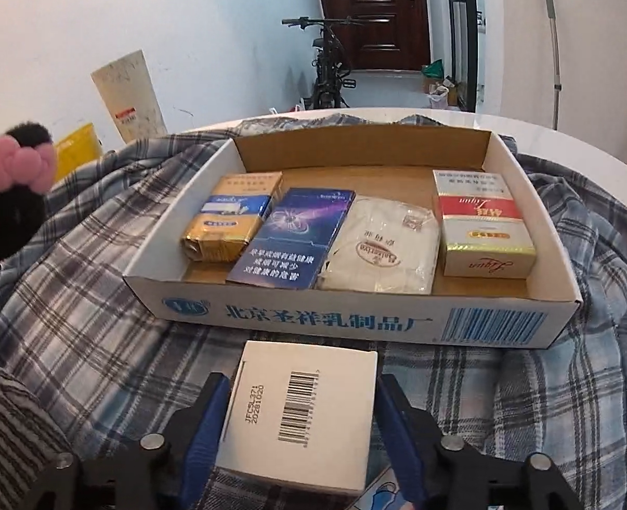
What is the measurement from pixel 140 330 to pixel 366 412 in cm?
15.8

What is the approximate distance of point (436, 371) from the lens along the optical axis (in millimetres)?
139

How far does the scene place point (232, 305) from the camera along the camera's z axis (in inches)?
5.98

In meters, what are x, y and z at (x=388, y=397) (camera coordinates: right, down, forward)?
(0.025, 0.046, 0.094)

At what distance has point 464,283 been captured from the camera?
0.168m

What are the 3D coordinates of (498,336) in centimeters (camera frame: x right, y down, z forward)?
(8.9, 3.6, 13.0)

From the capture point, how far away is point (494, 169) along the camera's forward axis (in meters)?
0.222

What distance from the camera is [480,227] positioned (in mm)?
169

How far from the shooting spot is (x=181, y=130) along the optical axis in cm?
108.6

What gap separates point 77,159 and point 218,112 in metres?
1.104

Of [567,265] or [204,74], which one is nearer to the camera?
[567,265]

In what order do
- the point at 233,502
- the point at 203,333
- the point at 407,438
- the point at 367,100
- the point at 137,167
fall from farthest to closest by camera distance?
the point at 367,100 → the point at 137,167 → the point at 203,333 → the point at 233,502 → the point at 407,438

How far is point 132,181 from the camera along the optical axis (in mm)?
313

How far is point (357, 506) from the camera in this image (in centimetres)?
8.6

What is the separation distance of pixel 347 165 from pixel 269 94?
186.1 cm

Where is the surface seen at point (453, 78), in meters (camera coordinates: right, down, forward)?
(1.229, -1.586, 2.316)

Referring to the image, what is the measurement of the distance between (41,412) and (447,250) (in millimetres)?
267

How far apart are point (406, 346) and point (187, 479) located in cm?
11.8

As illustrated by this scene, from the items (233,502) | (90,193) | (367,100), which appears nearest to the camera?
(233,502)

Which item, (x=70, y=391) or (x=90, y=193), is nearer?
(x=70, y=391)

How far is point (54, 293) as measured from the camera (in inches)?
8.94

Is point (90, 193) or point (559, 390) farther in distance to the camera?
point (90, 193)

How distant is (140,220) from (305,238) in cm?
19.6
